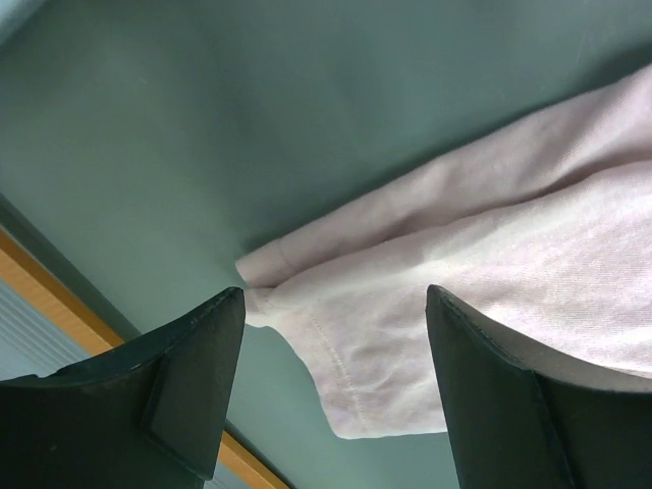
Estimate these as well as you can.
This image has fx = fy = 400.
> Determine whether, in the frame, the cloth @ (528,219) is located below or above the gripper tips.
Above
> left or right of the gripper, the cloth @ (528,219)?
Right
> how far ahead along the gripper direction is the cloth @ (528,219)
~0.8 inches
